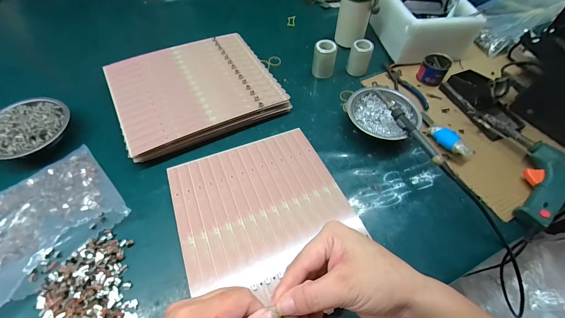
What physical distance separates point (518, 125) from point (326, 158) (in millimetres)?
352

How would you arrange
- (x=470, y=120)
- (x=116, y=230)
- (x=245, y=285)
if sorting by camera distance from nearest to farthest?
(x=245, y=285) → (x=116, y=230) → (x=470, y=120)

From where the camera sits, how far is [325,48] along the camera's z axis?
0.538 meters

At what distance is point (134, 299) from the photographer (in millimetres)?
329

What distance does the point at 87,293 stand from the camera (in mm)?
320

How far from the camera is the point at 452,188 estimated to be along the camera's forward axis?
430 mm

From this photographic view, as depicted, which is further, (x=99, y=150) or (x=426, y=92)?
(x=426, y=92)

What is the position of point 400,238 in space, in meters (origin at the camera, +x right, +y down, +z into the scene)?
(0.169, 0.114, 0.382)

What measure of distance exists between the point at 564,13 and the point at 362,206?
1.375ft

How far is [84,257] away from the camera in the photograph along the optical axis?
0.344m

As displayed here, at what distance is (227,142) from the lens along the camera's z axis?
0.477 meters

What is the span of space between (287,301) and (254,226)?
0.576 feet

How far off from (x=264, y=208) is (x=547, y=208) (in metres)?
0.401

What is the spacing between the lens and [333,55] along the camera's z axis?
53.7 centimetres

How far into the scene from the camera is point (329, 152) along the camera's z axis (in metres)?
0.464

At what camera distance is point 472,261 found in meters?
0.371

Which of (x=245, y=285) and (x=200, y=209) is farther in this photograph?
(x=200, y=209)

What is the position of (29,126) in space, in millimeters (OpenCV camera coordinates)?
(-410, -53, 432)

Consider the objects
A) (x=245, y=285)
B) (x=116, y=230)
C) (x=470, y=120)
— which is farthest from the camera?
(x=470, y=120)

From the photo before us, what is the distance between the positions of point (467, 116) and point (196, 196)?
0.498 meters

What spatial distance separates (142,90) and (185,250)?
30.4cm

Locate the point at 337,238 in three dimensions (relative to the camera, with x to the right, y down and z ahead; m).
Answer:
(0.047, 0.067, 0.225)

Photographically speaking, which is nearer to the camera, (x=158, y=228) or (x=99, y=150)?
(x=158, y=228)
